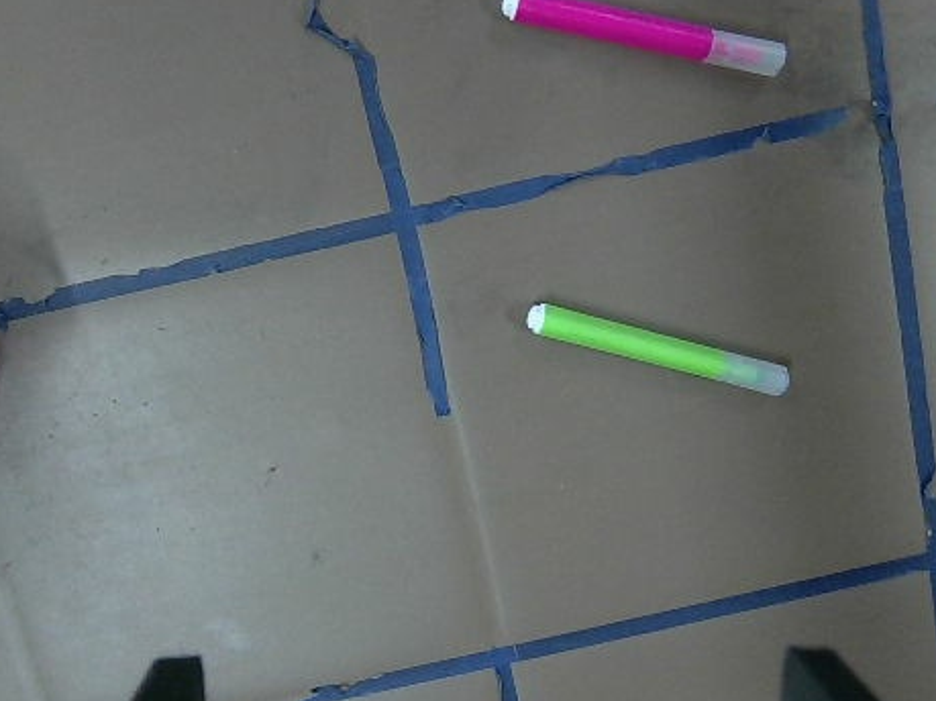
With respect to the gripper, is the pink pen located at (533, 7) located on the left or on the right?
Answer: right
Compute the distance along the gripper's forward axis from the finger tips to the pink pen. Report lengths in inches. Write numbers in words.
Answer: eleven inches
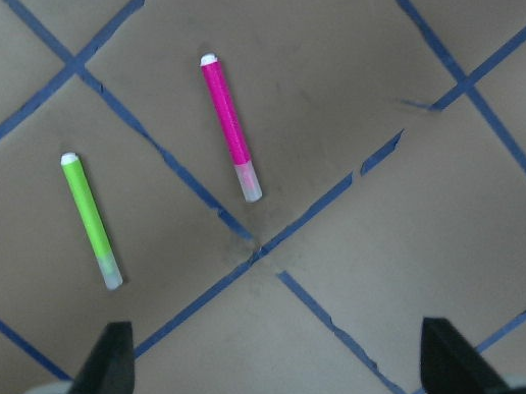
With respect to the gripper, is the pink pen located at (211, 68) located on the left or on the right?
Answer: left
Compute the distance along the gripper's forward axis from the finger tips to the pink pen. Report lengths in inches. Write numbers in words.
Answer: nine inches
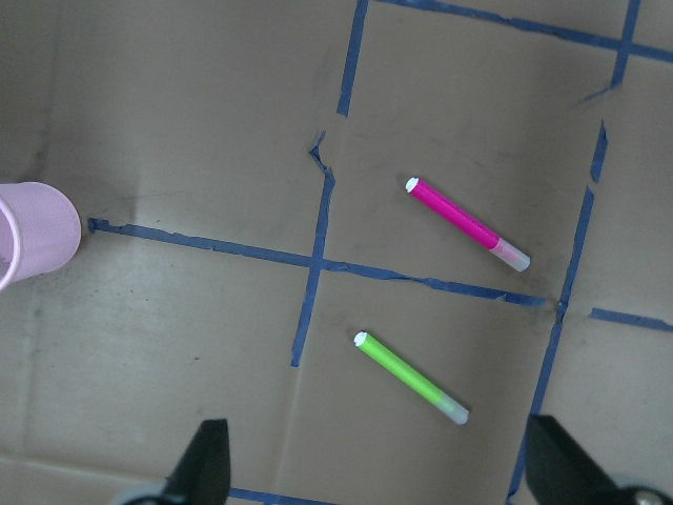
With respect to the gripper, is the pink pen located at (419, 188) located on the left or on the right?
Answer: right
Compute the distance along the gripper's forward axis from the finger tips to the pink pen. Report lengths in inches. Write numbers in words.
Answer: eleven inches
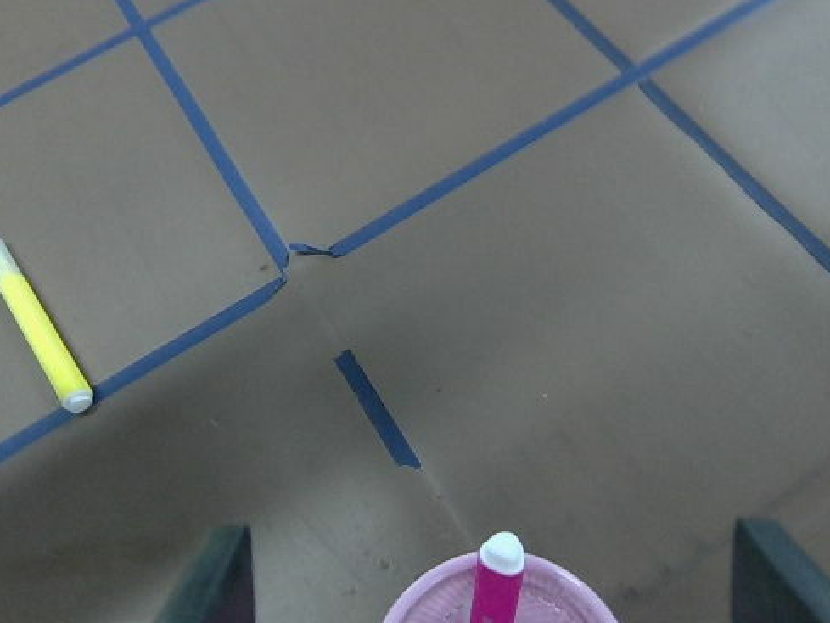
With respect to the gripper, is the pink pen located on the left or on the right?
Answer: right
Compute the distance along the gripper's forward axis from the finger tips to the pink pen. Report lengths in inches. Write numbers in words.
Answer: four inches
